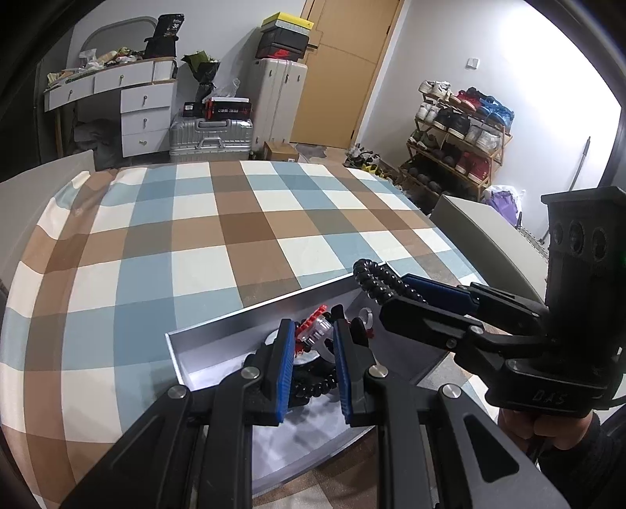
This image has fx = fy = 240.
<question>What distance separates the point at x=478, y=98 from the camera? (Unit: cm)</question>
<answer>Its depth is about 94.1 centimetres.</answer>
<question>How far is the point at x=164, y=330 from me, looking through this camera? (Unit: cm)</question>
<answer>Looks like 17.2 centimetres.</answer>
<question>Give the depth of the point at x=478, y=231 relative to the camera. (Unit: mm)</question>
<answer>That's 418 millimetres.</answer>
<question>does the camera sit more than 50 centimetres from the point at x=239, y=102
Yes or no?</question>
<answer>Yes</answer>
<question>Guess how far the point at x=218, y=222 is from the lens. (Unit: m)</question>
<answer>Roughly 0.290 metres.</answer>
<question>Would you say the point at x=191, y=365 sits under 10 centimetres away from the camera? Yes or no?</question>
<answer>No</answer>
